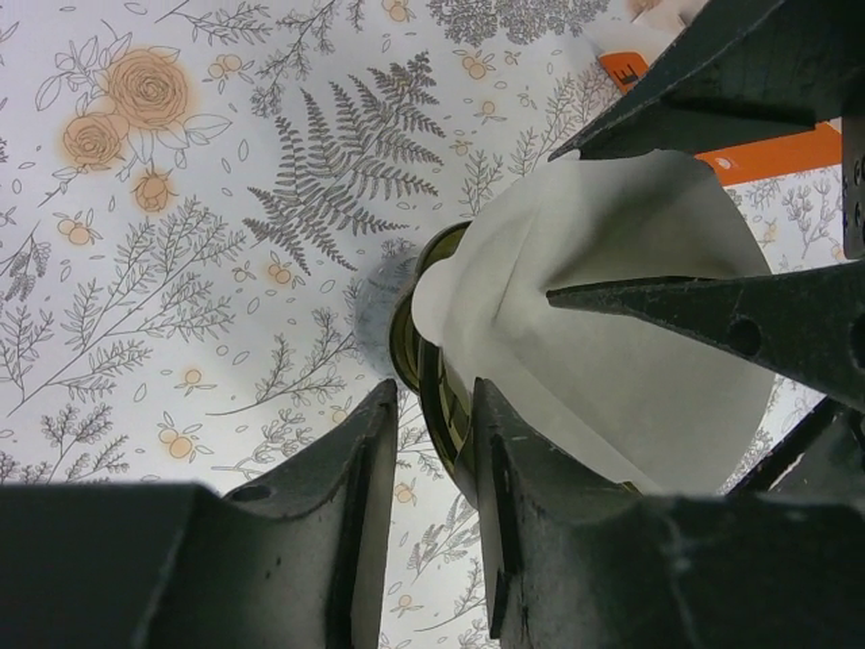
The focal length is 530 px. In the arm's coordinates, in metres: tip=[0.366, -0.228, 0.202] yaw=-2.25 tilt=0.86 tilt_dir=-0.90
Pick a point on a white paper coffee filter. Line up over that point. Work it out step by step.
White paper coffee filter: pixel (568, 394)
Where the gripper would land: (428, 392)
Offset right in the picture ≈ 0.049 m
Offset up in the picture ≈ -0.003 m
Picture right, in the arm's axes = (cos(yaw), sin(yaw)) = (cos(-2.25), sin(-2.25)) = (-0.628, -0.778)
Picture up, in the arm's axes = (-sin(yaw), cos(yaw)) = (0.778, -0.628)
Move = offset right × picture right + offset up × picture up = 0.049 × (-0.628, -0.778) + (-0.003) × (0.778, -0.628) = (-0.033, -0.036) m
Target = tip + move = (0.366, -0.228) + (-0.033, -0.036) = (0.333, -0.264) m
Distance to move = √((-0.033)² + (-0.036)²) = 0.049 m
Lined up already (within 0.02 m)? 0.049 ≥ 0.02, so no
